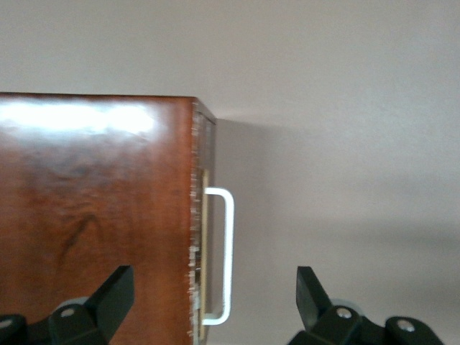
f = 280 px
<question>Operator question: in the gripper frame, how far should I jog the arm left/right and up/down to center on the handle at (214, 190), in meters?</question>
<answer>0.010 m to the left, 0.032 m up</answer>
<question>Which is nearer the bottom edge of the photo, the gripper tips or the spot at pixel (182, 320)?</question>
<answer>the spot at pixel (182, 320)</answer>
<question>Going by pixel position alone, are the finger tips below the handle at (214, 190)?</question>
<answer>yes</answer>
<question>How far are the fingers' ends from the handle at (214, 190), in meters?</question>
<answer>0.157 m</answer>
